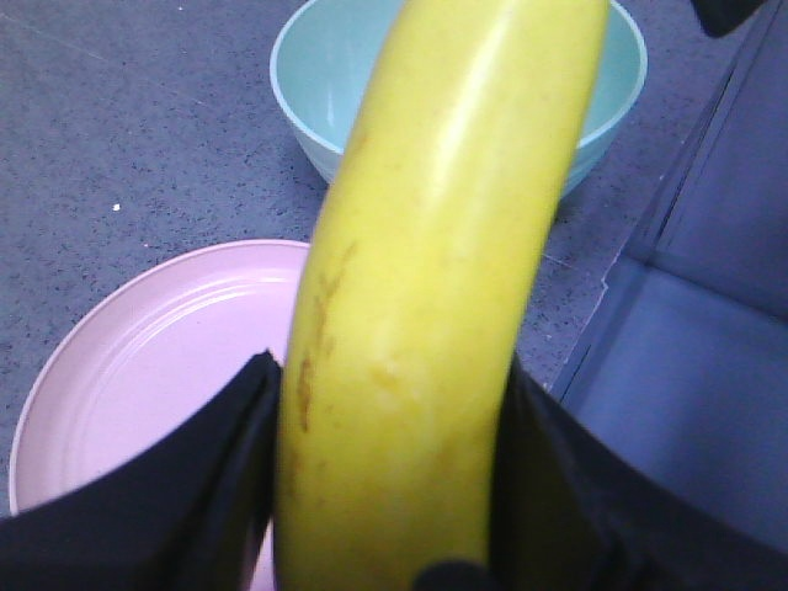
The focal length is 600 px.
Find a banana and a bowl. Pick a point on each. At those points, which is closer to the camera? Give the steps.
Banana: at (441, 200), depth ≈ 8.8 cm
Bowl: at (326, 46), depth ≈ 37.6 cm
Depths: 8.8 < 37.6
Answer: banana
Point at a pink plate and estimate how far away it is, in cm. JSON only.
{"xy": [165, 341], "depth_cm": 33.0}
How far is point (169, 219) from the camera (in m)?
0.395
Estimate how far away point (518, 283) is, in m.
0.096
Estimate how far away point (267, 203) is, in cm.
39.8
